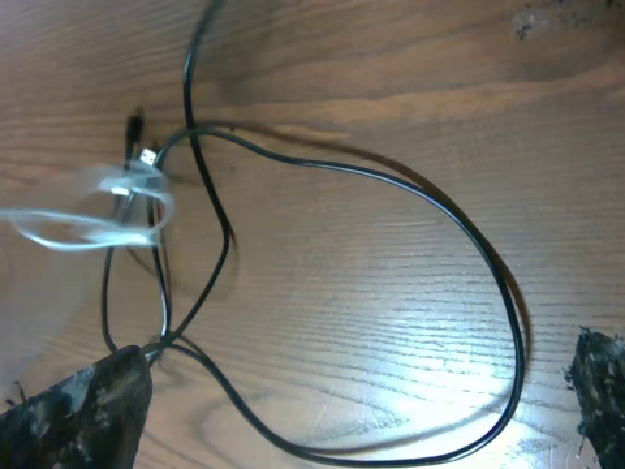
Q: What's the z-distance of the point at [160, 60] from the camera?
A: about 34 cm
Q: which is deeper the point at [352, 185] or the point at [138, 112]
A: the point at [138, 112]
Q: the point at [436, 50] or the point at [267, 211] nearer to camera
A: the point at [436, 50]
